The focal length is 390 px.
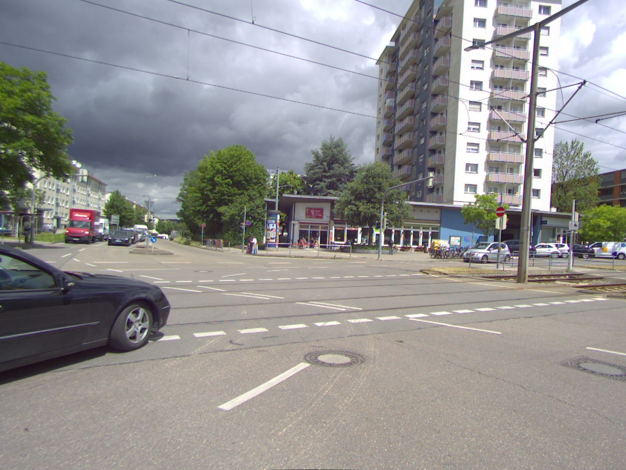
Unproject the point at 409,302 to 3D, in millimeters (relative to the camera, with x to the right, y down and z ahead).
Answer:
(2325, 1546, 9216)

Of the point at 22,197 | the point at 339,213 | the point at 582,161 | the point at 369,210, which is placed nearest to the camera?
the point at 22,197

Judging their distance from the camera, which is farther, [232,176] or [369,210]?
[232,176]

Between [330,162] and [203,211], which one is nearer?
[203,211]

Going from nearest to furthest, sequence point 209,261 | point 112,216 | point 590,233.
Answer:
point 209,261
point 590,233
point 112,216

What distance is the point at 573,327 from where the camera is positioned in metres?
6.91

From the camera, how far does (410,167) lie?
66.2 metres

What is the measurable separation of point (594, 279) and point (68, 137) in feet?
100

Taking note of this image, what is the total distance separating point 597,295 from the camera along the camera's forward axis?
36.6ft

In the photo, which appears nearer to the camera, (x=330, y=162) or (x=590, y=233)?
(x=590, y=233)

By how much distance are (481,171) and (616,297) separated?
152 feet

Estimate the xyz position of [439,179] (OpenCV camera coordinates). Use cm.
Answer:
(1870, -790, 5668)

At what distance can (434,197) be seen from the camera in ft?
186

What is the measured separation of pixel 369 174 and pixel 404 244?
12.6 m

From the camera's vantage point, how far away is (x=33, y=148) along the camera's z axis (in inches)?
899

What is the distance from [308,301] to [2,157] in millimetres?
23633

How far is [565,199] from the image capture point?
66.8 meters

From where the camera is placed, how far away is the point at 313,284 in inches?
471

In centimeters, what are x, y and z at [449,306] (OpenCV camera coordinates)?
(311, 156, 875)

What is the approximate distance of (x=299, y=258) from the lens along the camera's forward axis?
25.3 meters

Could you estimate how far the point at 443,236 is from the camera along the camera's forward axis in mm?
43703

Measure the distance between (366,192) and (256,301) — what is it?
104 ft

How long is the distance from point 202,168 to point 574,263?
51.8 metres
